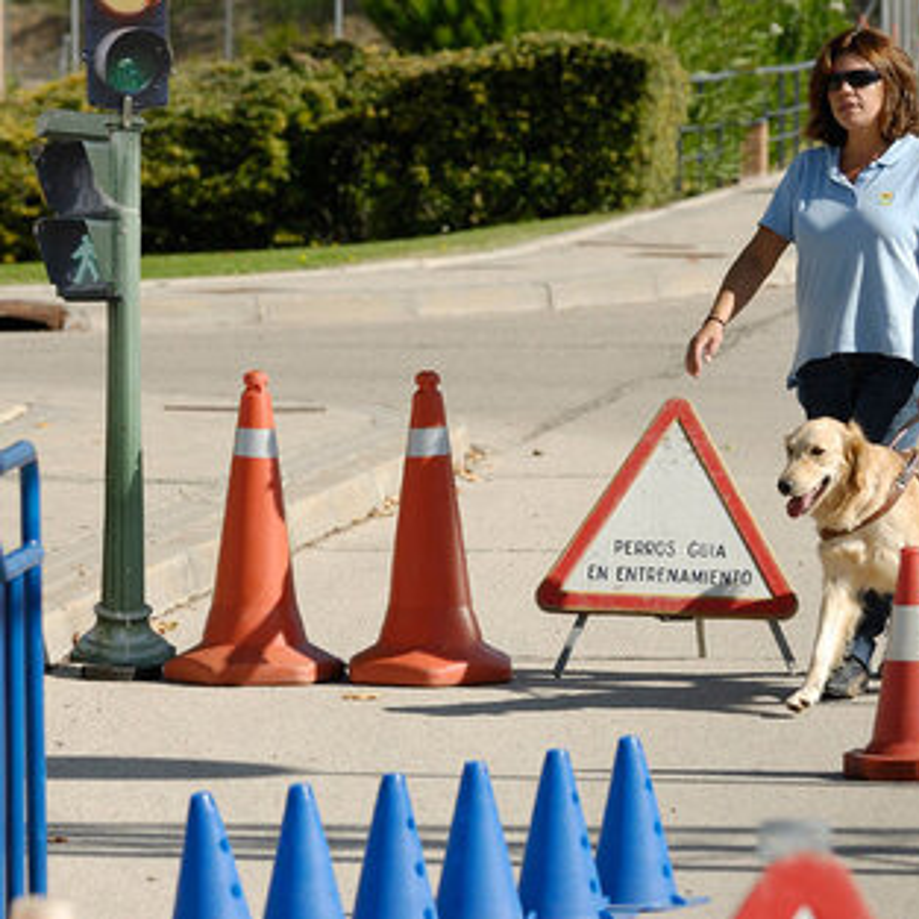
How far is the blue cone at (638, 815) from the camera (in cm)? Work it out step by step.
Edges: (619, 738), (684, 907)
True span ≈ 38.7 cm
Span in the image = sqrt((684 - 619)^2 + (907 - 738)^2) = 181 px
Focal length ≈ 6040 px
Depth = focal length * true span / span in the image = 6040 * 38.7 / 181 = 1291.4 cm
